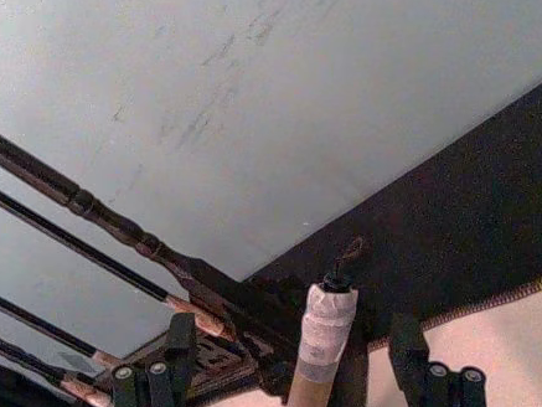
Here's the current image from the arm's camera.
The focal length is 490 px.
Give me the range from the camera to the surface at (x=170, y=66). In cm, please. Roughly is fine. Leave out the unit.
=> 39
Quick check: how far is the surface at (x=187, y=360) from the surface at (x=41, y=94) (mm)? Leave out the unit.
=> 376
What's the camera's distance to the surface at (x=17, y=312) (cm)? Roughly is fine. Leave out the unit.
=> 34
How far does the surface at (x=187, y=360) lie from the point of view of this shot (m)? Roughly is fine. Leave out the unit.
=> 0.15
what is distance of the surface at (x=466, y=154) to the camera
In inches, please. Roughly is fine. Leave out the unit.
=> 14
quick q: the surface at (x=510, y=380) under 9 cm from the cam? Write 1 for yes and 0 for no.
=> 0
